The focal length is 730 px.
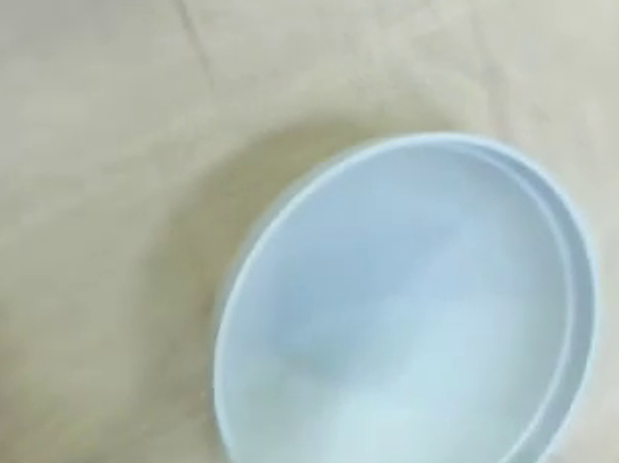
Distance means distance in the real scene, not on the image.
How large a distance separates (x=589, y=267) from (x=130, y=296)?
129 millimetres

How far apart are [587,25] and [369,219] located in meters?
0.110

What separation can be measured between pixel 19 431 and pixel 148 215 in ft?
0.234

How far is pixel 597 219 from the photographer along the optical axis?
26.0 cm

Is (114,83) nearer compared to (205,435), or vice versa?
(114,83)

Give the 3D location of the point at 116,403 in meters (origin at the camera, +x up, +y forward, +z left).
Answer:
(-0.049, 0.203, 0.056)

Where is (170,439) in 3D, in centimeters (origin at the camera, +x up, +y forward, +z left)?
(-6.2, 21.2, 4.2)

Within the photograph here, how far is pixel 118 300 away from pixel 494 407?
0.381ft

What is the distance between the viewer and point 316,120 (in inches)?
8.36

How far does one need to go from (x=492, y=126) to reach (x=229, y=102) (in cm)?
8.9

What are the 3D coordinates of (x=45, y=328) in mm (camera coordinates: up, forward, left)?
(-26, 190, 72)

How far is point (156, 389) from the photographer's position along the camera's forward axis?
0.208m

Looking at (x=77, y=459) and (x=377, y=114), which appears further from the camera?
(x=377, y=114)

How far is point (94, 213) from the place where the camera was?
192 millimetres

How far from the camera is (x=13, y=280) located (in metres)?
0.183

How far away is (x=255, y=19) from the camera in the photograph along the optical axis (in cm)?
20.0

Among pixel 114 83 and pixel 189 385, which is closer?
pixel 114 83

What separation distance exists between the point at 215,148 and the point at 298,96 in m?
0.029

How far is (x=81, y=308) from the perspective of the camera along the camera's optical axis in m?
0.194

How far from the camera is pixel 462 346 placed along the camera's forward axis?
0.719ft

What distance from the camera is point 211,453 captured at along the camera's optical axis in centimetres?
22.0
